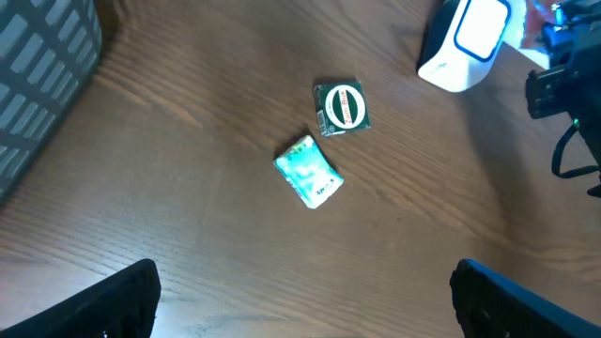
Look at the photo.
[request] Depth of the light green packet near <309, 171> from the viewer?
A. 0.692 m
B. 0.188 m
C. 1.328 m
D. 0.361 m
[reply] D
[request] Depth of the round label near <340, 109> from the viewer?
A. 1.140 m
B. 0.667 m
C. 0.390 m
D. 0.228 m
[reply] C
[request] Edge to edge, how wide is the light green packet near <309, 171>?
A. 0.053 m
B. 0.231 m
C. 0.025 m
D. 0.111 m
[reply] A
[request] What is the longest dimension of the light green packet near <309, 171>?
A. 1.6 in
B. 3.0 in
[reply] B
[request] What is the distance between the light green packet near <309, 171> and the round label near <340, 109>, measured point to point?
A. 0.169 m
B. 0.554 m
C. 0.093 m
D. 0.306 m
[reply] C
